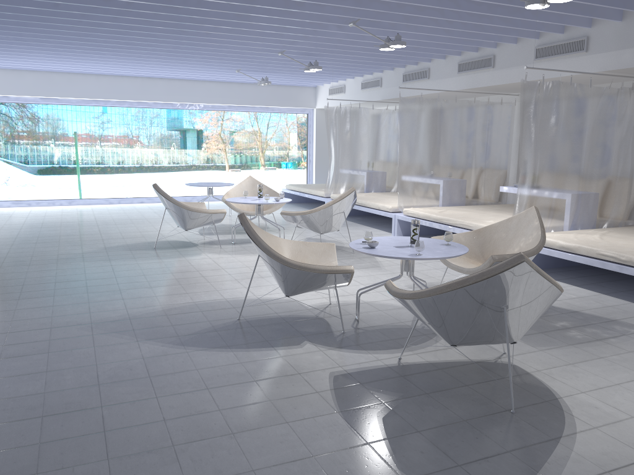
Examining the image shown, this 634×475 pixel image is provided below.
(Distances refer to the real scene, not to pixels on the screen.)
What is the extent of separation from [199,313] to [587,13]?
177 inches

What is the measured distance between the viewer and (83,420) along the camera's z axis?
245cm

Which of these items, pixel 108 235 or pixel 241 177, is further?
pixel 241 177

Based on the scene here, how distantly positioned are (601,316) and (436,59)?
5.16 metres

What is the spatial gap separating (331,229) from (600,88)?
3190 mm

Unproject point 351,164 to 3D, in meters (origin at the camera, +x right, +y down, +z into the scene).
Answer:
(0.61, -1.26, 9.51)

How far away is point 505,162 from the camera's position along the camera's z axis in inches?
319

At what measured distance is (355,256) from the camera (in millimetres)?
6118

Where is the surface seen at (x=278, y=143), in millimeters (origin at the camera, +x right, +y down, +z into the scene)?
(-967, -2360, 13726)

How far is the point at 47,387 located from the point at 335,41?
17.6ft

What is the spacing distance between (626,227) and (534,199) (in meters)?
1.14

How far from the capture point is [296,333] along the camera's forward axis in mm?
3605

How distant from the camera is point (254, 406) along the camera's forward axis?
2.61 metres

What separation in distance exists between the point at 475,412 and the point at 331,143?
7.20 m

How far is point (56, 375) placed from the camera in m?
2.91

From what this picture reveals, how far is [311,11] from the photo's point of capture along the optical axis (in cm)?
516

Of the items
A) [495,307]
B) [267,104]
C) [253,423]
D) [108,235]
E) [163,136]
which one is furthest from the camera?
[163,136]

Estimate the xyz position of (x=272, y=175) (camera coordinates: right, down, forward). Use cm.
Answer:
(-113, -155, 1380)

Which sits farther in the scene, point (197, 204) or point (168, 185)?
point (168, 185)

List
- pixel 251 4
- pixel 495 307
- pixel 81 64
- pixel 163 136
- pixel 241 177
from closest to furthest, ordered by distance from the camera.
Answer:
1. pixel 495 307
2. pixel 251 4
3. pixel 81 64
4. pixel 163 136
5. pixel 241 177

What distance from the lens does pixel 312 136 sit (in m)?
12.3

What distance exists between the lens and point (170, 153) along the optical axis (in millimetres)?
12703

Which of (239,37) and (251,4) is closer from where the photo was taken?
(251,4)
